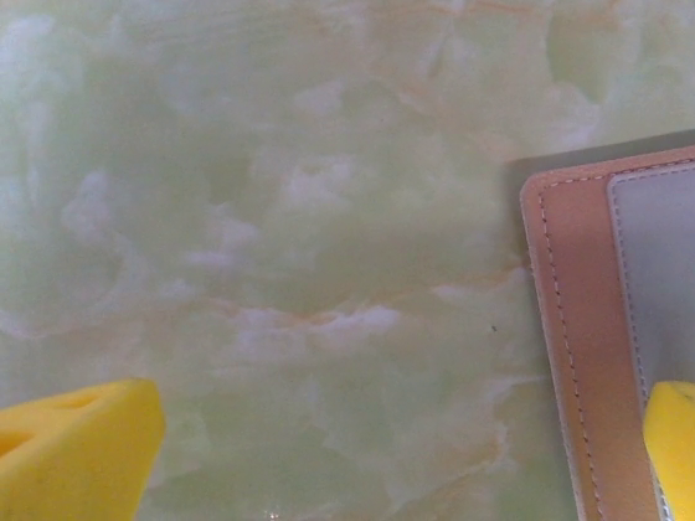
Does the card holder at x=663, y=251 lie left or right of the jaws? Right
How far does the TCP still need to travel forward to reach the level of the card holder? Round it. Approx. 2 cm
